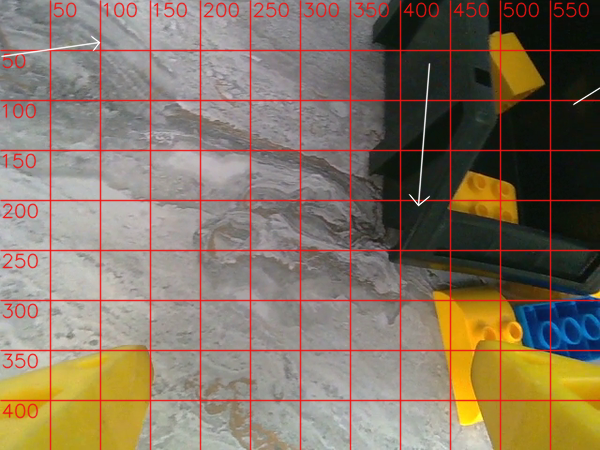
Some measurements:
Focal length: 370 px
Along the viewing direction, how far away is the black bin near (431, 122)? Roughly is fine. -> around 144 mm
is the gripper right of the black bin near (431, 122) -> no
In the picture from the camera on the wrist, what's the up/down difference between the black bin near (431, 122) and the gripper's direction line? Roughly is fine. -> up: 46 mm
